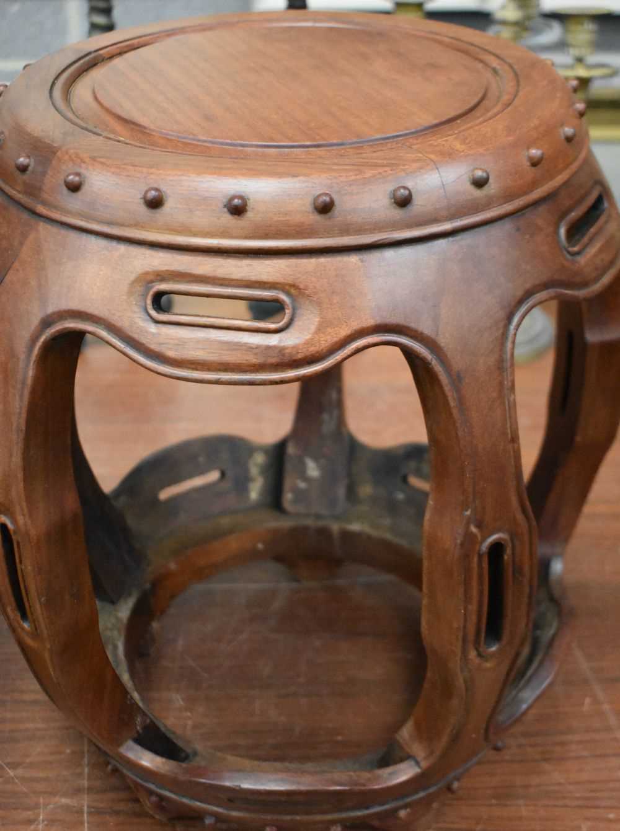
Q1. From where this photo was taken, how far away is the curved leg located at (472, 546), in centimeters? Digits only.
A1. 93.2

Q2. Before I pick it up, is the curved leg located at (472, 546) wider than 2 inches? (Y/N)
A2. Y

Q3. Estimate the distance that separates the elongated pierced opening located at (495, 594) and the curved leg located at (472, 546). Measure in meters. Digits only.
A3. 0.081

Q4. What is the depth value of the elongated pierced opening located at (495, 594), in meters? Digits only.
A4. 1.000

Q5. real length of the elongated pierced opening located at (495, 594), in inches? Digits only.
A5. 2.8

